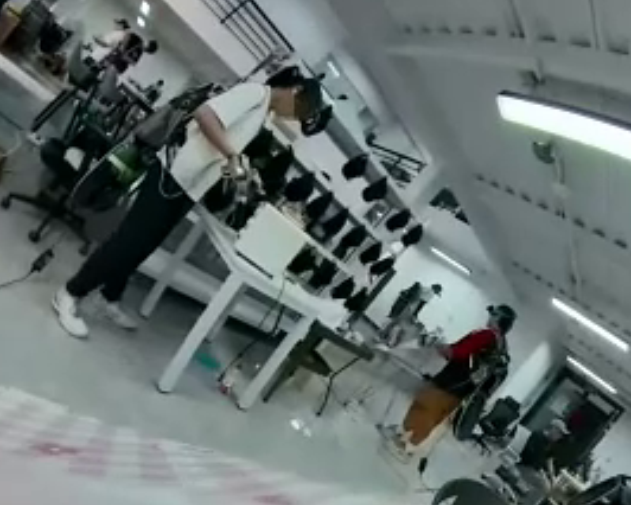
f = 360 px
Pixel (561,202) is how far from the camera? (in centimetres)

296cm.

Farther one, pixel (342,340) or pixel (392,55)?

Pixel (392,55).

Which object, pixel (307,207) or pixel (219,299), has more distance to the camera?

Pixel (307,207).

